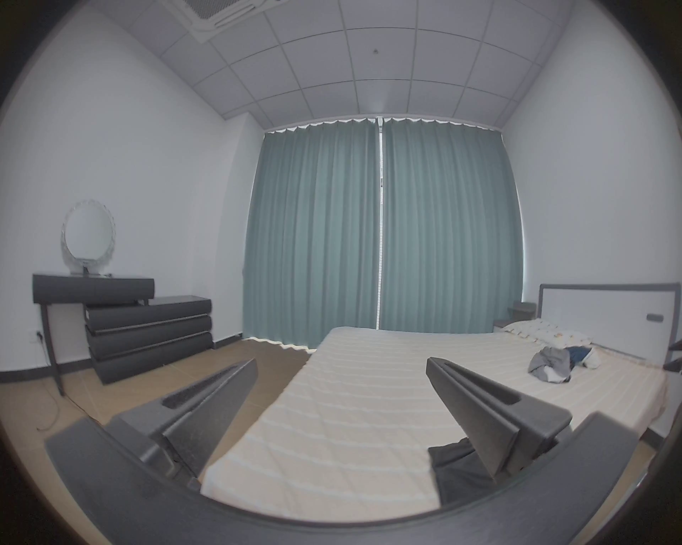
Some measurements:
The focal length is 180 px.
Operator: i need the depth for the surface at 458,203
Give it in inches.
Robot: Looks like 67.6 inches.
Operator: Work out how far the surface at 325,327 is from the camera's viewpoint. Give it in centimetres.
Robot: Maybe 194.0 centimetres.
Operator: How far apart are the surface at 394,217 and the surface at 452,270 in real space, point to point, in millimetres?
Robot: I get 820 millimetres.
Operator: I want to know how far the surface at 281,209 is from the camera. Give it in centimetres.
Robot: 209.4 centimetres, roughly.
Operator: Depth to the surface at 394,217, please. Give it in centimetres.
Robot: Depth: 184.3 centimetres.
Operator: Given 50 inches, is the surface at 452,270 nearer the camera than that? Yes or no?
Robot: no
